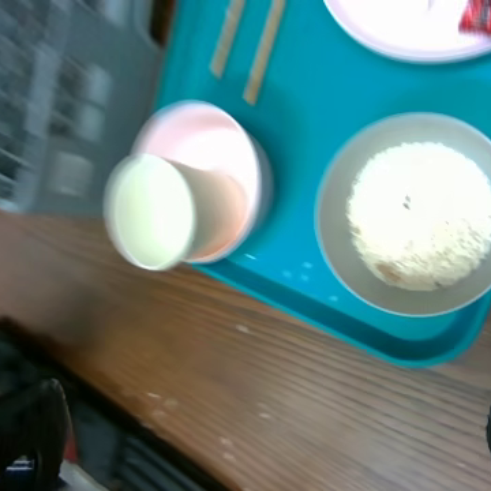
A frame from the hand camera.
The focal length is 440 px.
Input: Calculate the tool-frame translation, excluding approach, that aligns the gripper with the plate at pixel (403, 27). Reply in plain English.
Output: 8.3 cm to the right and 8.0 cm up in the tool frame.
Input: Would the hand remain short of the plate at pixel (403, 27) following a 50 cm forward move along its axis? Return a boolean.
Output: false
